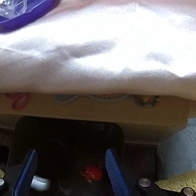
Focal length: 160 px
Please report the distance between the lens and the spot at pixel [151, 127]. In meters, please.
About 0.243 m.

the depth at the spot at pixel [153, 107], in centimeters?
About 23.5 cm.

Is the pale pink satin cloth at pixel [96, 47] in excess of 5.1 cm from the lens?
yes

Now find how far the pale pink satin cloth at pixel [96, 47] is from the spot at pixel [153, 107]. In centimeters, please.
About 16.9 cm, straight-line.

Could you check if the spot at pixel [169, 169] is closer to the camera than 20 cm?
no

